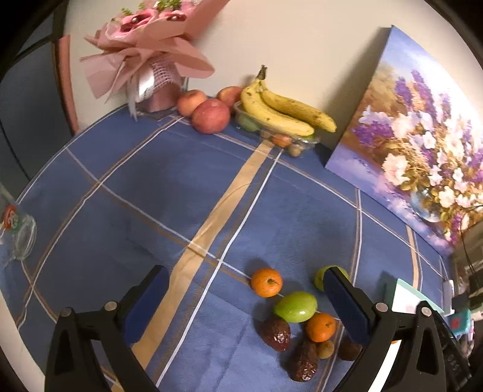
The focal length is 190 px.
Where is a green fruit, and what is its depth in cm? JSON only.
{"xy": [296, 307], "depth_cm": 17.7}
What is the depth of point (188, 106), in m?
0.33
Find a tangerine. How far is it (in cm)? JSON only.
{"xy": [266, 282], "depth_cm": 19.1}
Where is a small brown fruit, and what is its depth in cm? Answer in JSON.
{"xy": [325, 349], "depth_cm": 16.2}
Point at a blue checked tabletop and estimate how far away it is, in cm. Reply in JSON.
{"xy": [181, 187], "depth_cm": 26.2}
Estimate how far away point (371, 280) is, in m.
0.24
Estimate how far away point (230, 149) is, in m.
0.33
